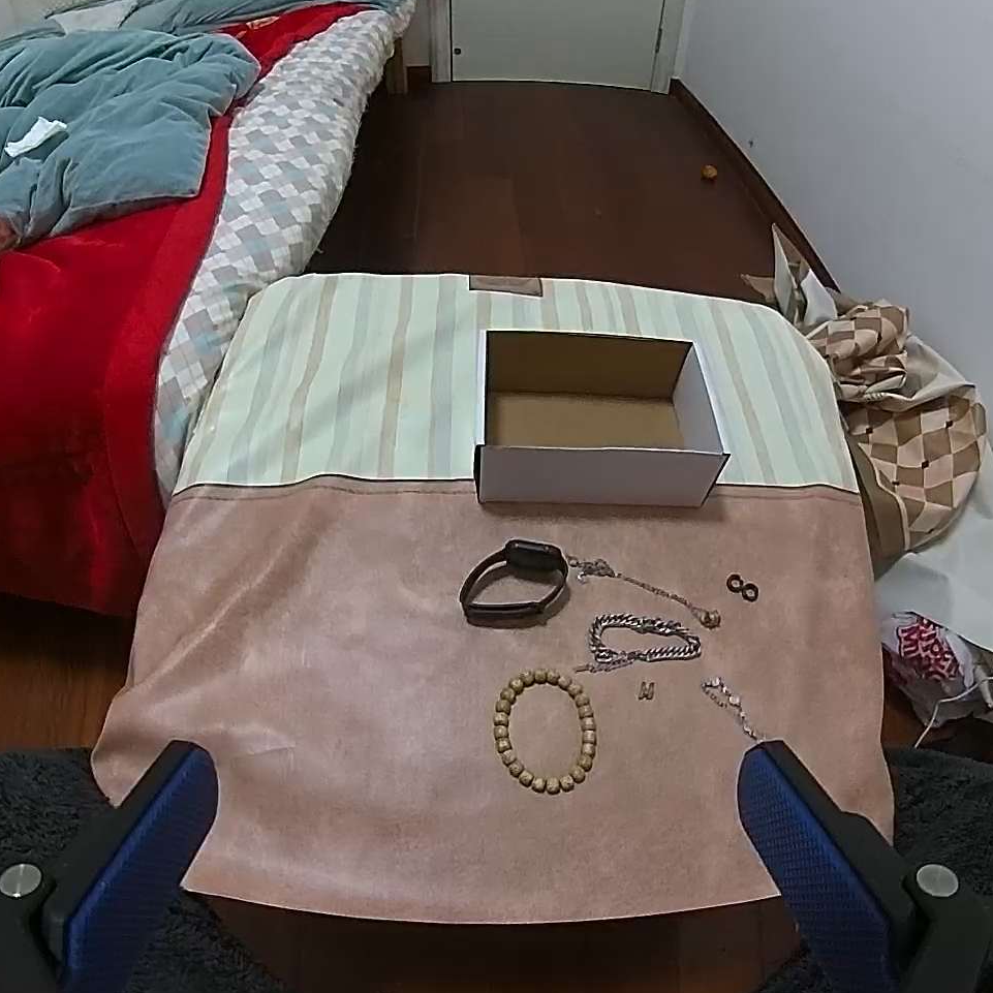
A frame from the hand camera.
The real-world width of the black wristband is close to 0.075 metres.
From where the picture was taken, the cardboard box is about 0.528 metres away.
